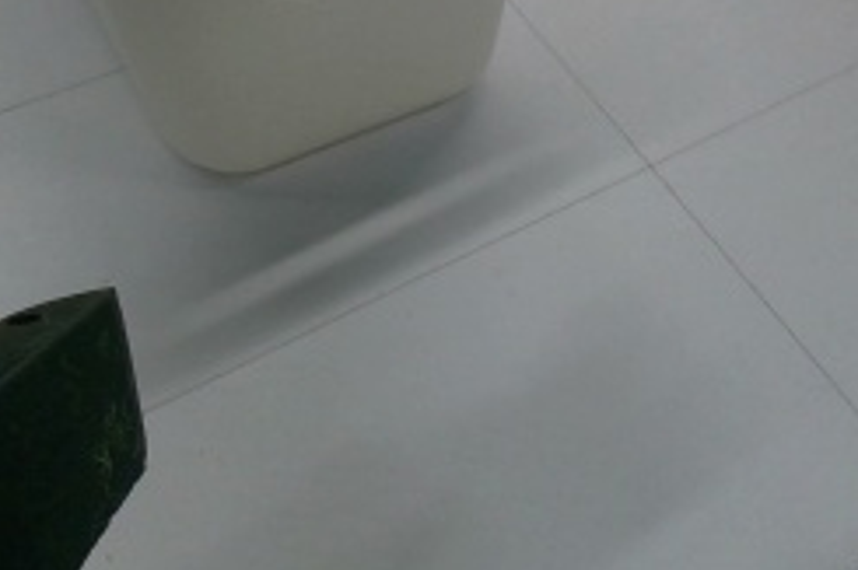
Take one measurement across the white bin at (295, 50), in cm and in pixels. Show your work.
Physical size: about 8.5 cm
Opposite edges: (127, 68), (485, 68)
Size in the image = 485 - 127 = 358 px
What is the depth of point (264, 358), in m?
0.169
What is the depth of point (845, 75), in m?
0.221
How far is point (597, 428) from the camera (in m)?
0.169
